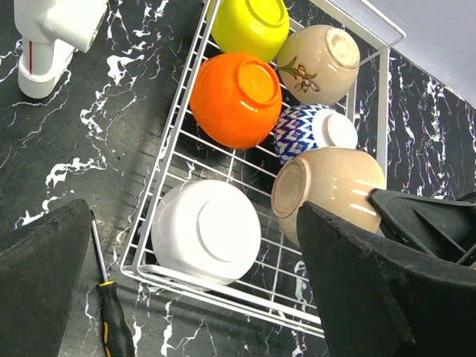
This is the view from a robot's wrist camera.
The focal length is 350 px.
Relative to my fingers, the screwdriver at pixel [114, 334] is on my left.
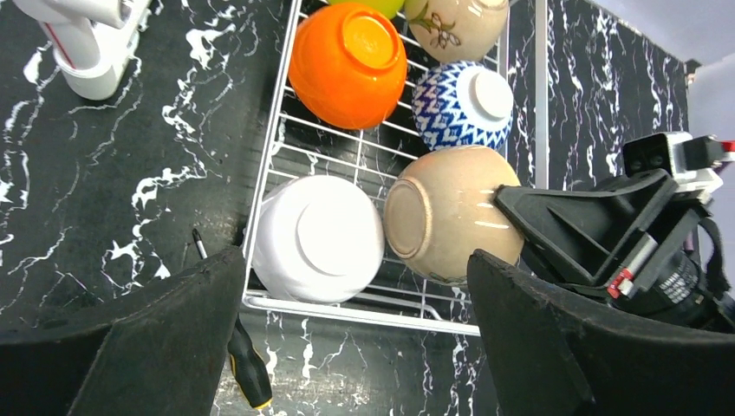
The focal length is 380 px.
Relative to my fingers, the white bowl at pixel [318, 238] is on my left.
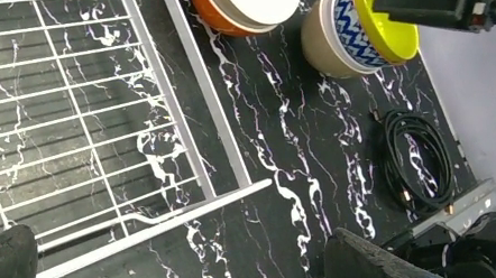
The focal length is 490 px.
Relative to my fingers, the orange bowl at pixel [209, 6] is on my right.
